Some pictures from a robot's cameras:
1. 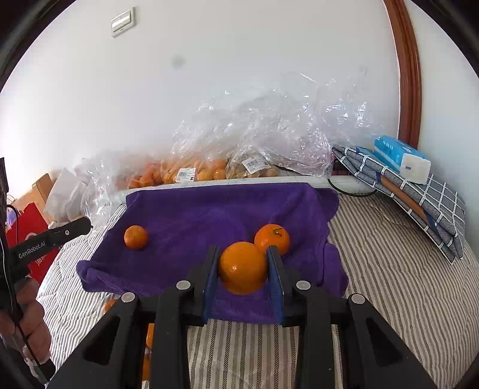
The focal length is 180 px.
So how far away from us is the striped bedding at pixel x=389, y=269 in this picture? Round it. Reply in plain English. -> The camera sees the striped bedding at pixel x=389, y=269 at a depth of 17cm.
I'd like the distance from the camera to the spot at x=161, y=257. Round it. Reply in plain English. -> The depth of the spot at x=161, y=257 is 24cm.
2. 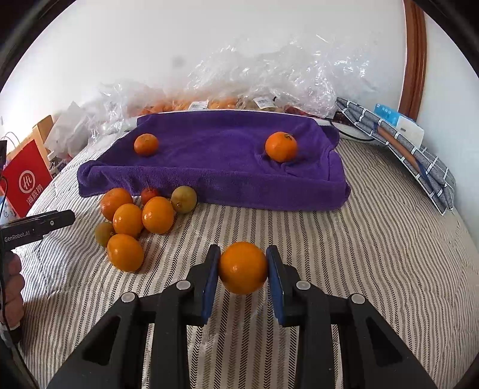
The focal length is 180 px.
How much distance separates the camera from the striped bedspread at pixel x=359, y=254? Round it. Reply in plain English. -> The image puts the striped bedspread at pixel x=359, y=254 at a depth of 14cm.
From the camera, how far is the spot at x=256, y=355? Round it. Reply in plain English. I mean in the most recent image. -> The range from the camera to the spot at x=256, y=355 is 9cm.
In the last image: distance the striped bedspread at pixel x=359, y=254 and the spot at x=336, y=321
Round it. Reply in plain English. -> The striped bedspread at pixel x=359, y=254 and the spot at x=336, y=321 are 11cm apart.
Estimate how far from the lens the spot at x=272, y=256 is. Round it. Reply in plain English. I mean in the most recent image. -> Along the camera's viewing axis, the spot at x=272, y=256 is 10cm out.
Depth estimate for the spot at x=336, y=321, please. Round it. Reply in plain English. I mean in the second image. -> In camera coordinates, the spot at x=336, y=321 has a depth of 6cm.
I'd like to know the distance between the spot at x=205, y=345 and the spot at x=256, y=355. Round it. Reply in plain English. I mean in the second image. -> The spot at x=205, y=345 and the spot at x=256, y=355 are 4cm apart.
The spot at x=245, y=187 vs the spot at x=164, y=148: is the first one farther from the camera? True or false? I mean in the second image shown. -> false
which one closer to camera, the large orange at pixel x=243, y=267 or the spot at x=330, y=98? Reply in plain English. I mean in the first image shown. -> Looking at the large orange at pixel x=243, y=267 and the spot at x=330, y=98, what sits nearer the lens is the large orange at pixel x=243, y=267.
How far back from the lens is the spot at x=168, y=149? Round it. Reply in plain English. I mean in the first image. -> The range from the camera to the spot at x=168, y=149 is 45cm.
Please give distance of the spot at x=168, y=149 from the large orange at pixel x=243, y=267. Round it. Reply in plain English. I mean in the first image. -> The straight-line distance between the spot at x=168, y=149 and the large orange at pixel x=243, y=267 is 45cm.
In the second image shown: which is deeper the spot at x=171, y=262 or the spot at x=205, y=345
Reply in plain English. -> Comparing the spot at x=205, y=345 and the spot at x=171, y=262, the more distant object is the spot at x=171, y=262.
